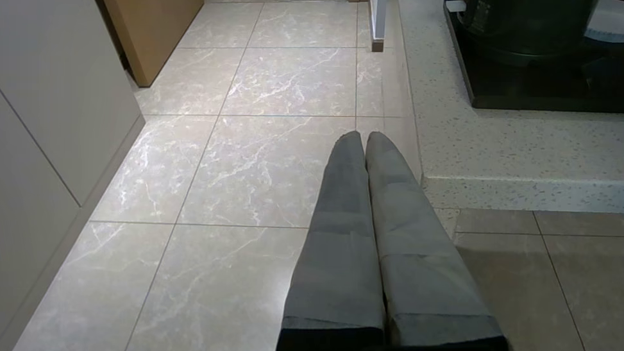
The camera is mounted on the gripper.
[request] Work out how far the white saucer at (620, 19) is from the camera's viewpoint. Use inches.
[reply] About 18.1in
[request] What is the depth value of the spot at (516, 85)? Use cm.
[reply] About 41.2cm
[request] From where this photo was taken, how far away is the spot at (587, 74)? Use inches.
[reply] About 16.2in
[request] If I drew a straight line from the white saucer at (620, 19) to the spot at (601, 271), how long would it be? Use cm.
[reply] About 81.7cm
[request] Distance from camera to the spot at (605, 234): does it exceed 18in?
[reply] Yes
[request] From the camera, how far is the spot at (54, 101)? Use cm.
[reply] About 115.3cm
